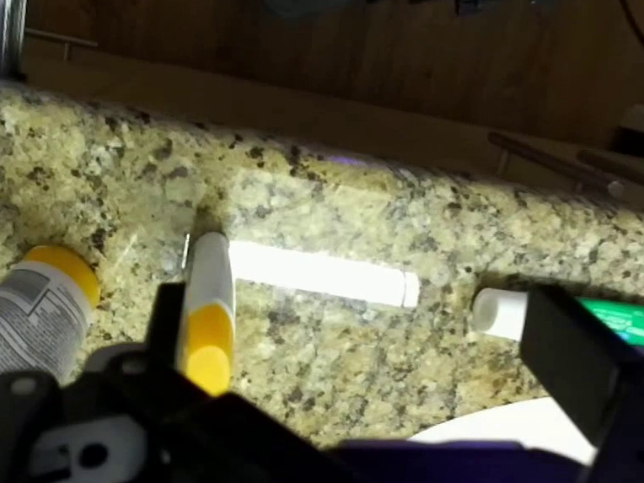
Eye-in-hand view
From where the picture was taken, the surface at column 84, row 448 is about 4.3 inches away.
From where the picture was taken, the surface at column 72, row 160 is about 11.6 inches away.
In the real scene, the surface at column 60, row 13 and the surface at column 72, row 160 are separated by 34.7 inches, point to point.
The camera's distance to the surface at column 21, row 312 comes out to 10.0 inches.
From the camera's viewpoint, the closer of the surface at column 60, row 13 and the surface at column 616, row 62 is the surface at column 60, row 13.
Measured from the camera, the surface at column 312, row 143 is 12.7 inches away.
